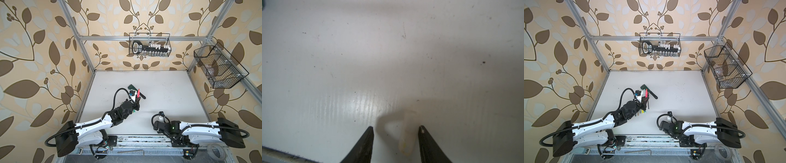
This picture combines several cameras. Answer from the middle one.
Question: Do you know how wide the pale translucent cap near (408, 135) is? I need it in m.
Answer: 0.017 m

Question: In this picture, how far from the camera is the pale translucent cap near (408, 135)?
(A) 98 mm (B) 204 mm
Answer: A

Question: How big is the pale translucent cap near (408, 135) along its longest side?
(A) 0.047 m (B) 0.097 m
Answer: A

